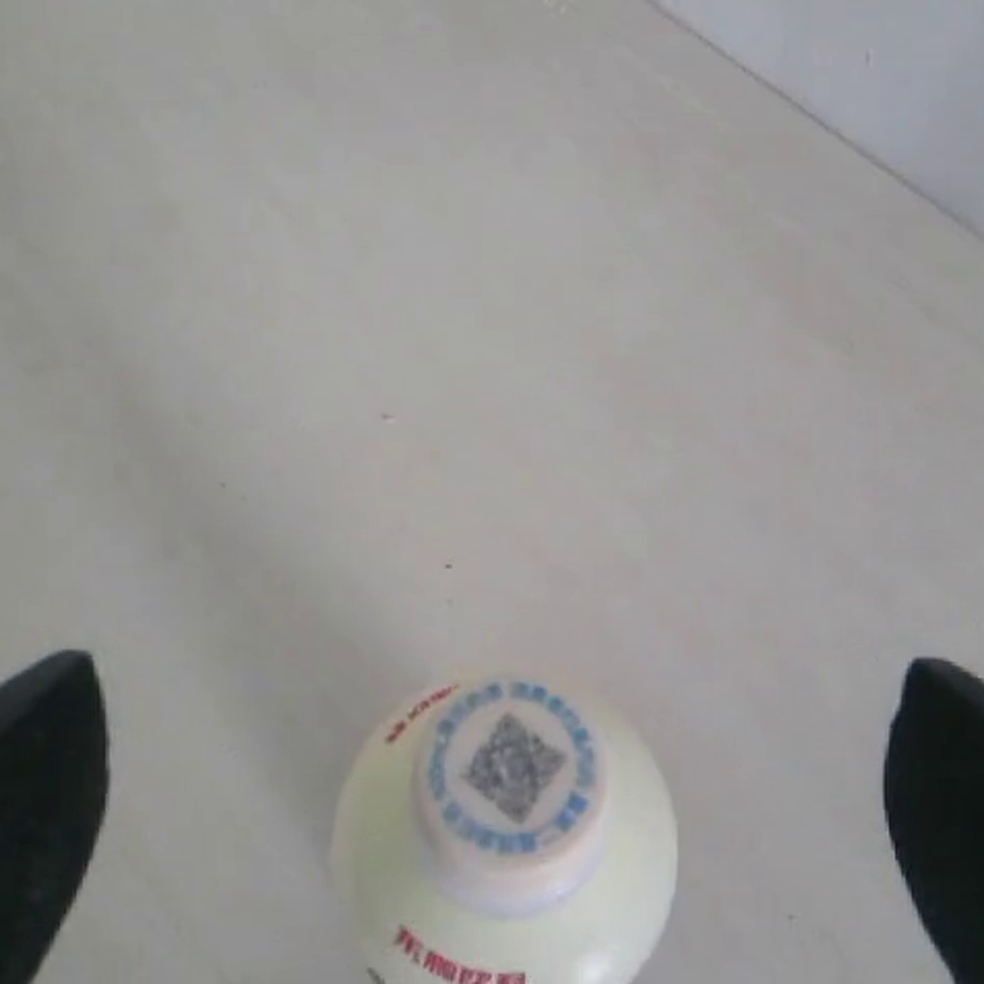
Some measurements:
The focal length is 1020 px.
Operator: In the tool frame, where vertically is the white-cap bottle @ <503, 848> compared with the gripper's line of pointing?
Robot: Down 2.8 centimeters.
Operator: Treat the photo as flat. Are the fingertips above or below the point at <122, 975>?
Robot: Above.
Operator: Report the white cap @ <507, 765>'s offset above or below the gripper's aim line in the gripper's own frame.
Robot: Down 2.2 centimeters.
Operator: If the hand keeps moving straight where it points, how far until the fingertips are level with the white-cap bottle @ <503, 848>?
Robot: 1.2 centimeters.
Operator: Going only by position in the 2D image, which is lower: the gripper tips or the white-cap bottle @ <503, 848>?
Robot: The white-cap bottle @ <503, 848>.
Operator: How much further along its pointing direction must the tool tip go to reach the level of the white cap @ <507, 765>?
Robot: 2.1 centimeters.
